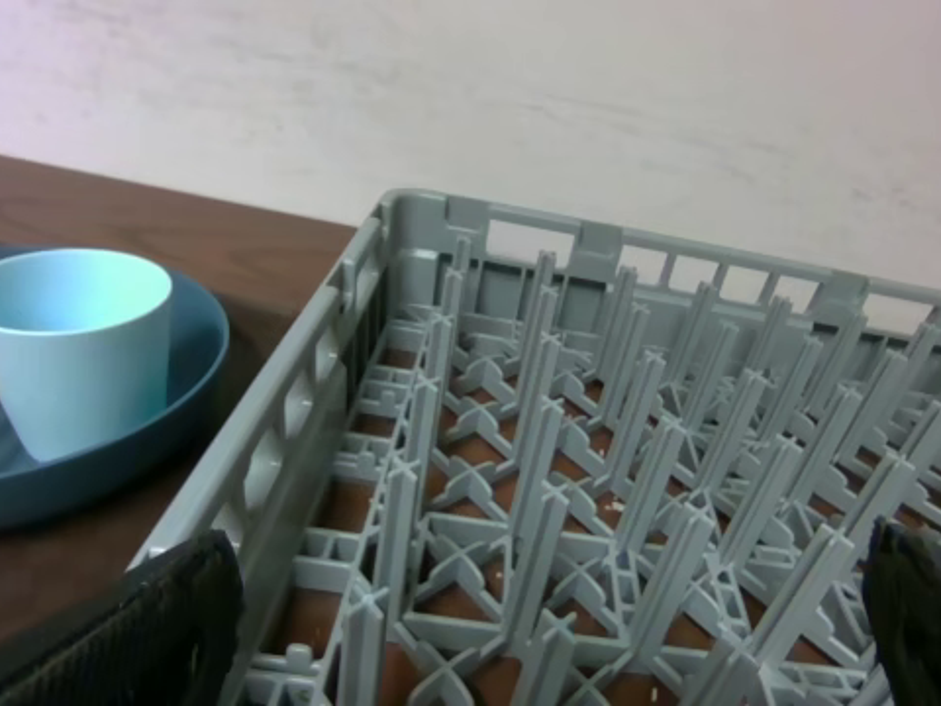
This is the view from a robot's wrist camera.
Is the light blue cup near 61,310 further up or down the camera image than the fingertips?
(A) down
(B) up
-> B
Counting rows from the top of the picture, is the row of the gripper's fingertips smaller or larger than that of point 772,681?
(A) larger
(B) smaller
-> B
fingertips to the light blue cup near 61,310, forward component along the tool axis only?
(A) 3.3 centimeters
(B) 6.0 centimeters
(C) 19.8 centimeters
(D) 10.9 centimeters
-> C
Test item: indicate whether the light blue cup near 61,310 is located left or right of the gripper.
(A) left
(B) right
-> A
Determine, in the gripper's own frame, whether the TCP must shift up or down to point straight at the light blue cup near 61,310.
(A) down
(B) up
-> A
